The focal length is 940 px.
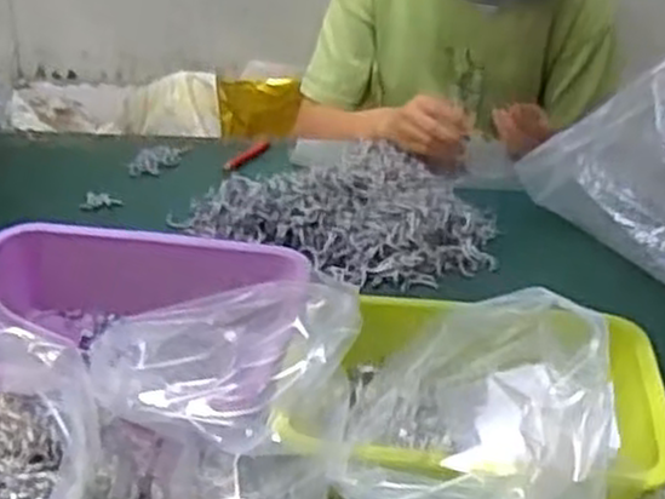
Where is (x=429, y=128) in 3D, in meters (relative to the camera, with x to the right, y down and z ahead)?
(0.113, -0.141, 1.109)

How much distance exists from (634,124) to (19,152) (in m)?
0.732

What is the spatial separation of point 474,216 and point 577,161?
0.391 feet

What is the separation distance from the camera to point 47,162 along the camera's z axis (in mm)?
1162

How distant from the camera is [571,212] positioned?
99.0cm

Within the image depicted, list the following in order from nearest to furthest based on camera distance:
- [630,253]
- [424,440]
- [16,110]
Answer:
1. [424,440]
2. [630,253]
3. [16,110]

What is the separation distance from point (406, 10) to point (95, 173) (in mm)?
489

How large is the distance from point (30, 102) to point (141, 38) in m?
0.300

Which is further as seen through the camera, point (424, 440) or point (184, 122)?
point (184, 122)

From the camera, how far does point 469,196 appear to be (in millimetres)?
1089

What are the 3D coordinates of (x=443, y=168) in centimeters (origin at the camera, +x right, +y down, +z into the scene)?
(13.3, -9.7, 113.6)

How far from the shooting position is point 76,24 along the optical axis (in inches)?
83.31

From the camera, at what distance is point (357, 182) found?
1052 millimetres

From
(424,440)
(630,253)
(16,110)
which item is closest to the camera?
(424,440)

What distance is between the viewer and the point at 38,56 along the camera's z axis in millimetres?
2161

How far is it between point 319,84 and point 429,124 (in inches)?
12.09

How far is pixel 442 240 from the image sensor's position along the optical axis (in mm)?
981

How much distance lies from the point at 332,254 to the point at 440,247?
11.3cm

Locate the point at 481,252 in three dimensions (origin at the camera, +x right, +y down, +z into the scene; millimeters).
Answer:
(154, 3, 986)

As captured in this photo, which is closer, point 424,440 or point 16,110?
point 424,440

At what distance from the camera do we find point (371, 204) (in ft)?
3.299

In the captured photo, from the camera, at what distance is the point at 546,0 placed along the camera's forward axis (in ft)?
3.980
